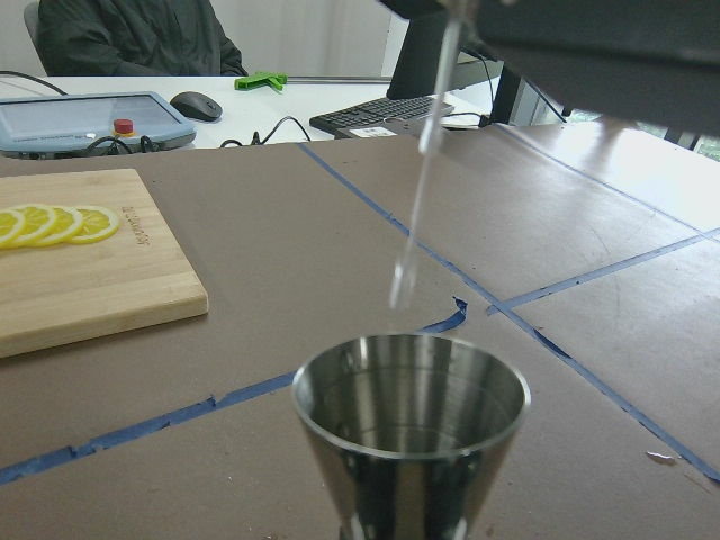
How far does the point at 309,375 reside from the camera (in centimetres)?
19.5

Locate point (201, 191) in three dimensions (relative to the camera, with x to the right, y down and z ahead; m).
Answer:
(-0.171, -0.088, 0.565)

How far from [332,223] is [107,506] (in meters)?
0.35

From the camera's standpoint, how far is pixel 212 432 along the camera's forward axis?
312 millimetres

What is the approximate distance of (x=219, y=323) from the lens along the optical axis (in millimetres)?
394

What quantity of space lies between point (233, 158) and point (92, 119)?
382 millimetres

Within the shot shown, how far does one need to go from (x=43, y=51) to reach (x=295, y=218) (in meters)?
1.12

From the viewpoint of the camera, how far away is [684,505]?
32.2 centimetres

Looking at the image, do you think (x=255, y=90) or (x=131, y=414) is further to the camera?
(x=255, y=90)

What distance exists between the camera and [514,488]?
31.3 cm

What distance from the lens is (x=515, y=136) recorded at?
0.93m

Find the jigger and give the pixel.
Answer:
[412,423]

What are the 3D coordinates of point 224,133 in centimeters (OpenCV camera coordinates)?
(-25.9, -26.6, 99.6)

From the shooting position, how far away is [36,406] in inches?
12.07

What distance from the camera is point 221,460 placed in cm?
29.7

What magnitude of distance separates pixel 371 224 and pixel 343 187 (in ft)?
0.30

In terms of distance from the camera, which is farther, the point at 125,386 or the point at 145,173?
the point at 145,173

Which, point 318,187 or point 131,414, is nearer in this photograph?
point 131,414
